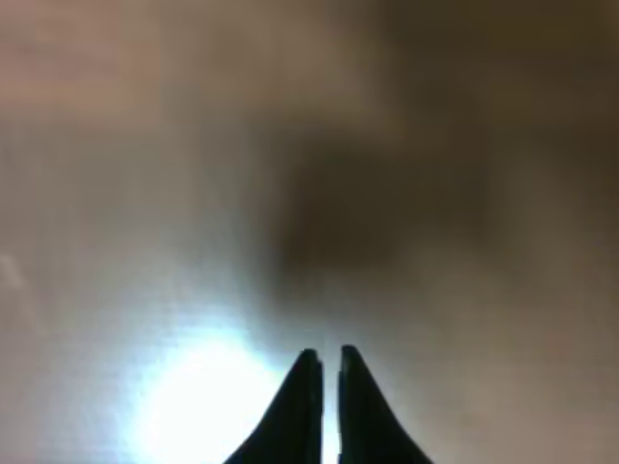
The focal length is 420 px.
What depth does the camera see the spot at pixel (221, 242) at, in millimetres? Number only.
136
What depth does the camera see the spot at pixel (440, 120) at, in millimetres? Number only.
134
What depth does the camera see the spot at pixel (584, 165) at, in millimetres? Number only.
135
What depth does the camera see the spot at pixel (170, 107) at, in millimetres? Number only.
134
What depth does the camera see the spot at pixel (307, 393) at, in millimetres? Number only.
71
What depth does the camera see the spot at pixel (67, 357) at, in millimetres? Number only.
137
Determine the distance from the spot at pixel (307, 393) to the spot at pixel (170, 107). Measure in millimetres. Number only.
102
Work out how far the spot at pixel (584, 165) is from the spot at pixel (232, 353). Measure in millimetres. Number only.
132
